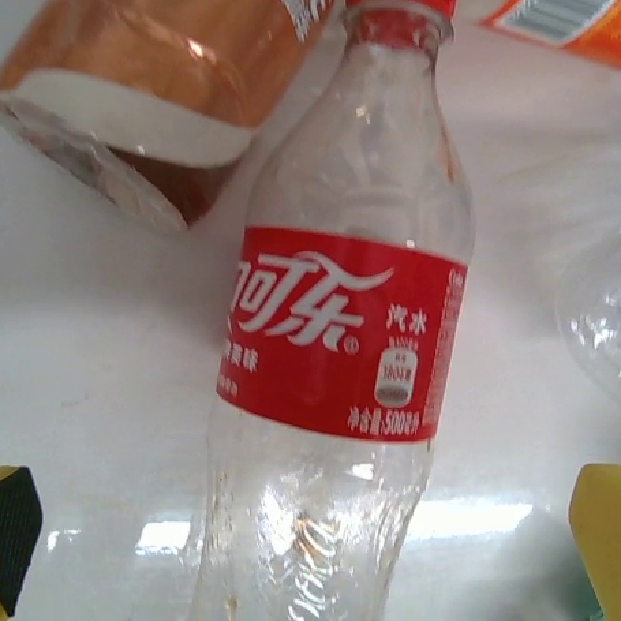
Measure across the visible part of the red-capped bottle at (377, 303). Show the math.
Physical size ≈ 5.5 cm
Endpoints: (239, 277), (457, 318)
Size in the image = √((457 − 239)² + (318 − 277)²) = 222 px
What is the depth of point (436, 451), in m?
0.185
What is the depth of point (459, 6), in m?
0.155
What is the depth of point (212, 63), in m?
0.113
